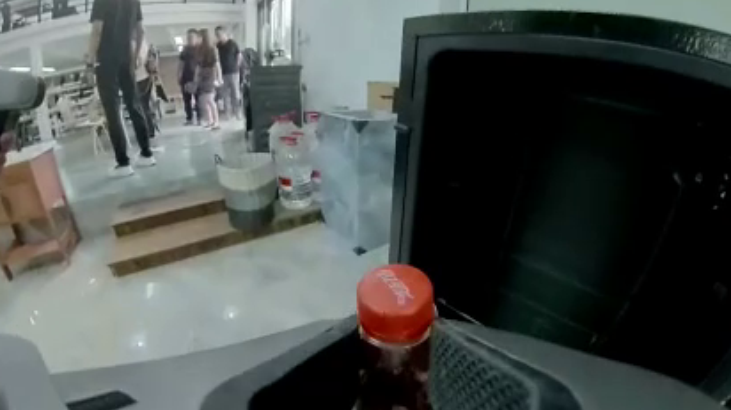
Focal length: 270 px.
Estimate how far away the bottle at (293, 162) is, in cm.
189.4
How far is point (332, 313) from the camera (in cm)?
113.4
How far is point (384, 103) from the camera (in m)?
1.806
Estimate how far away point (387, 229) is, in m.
1.644
